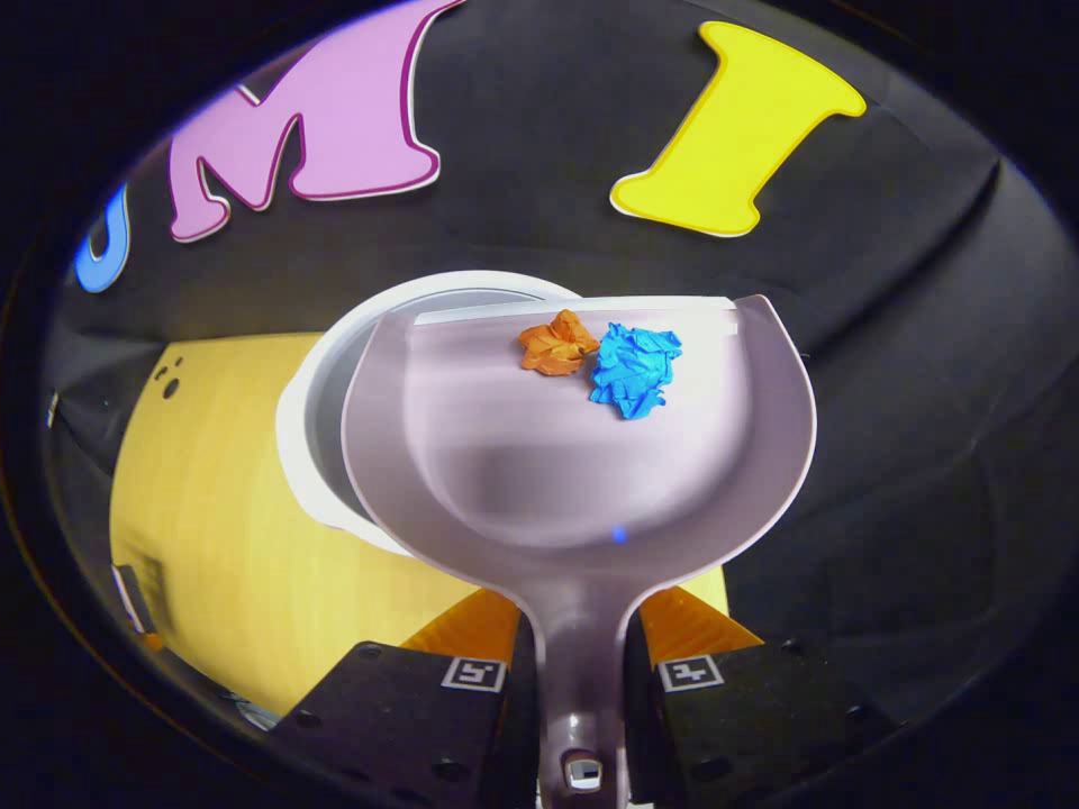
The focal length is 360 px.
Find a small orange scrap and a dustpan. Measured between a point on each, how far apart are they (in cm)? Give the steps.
Small orange scrap: pixel (558, 344), depth ≈ 16.2 cm
Dustpan: pixel (568, 503), depth ≈ 14.8 cm
Difference in the image plane ≈ 7.9 cm
Depth difference = 16.2 - 14.8 = 1.4 cm
Distance = √(difference in the image plane² + depth difference²) = √(7.9² + 1.4²) = 8.0 cm
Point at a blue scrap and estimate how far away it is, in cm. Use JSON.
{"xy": [627, 380], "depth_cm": 15.5}
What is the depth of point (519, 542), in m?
0.140
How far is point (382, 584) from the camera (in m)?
0.228
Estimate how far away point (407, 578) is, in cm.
23.7
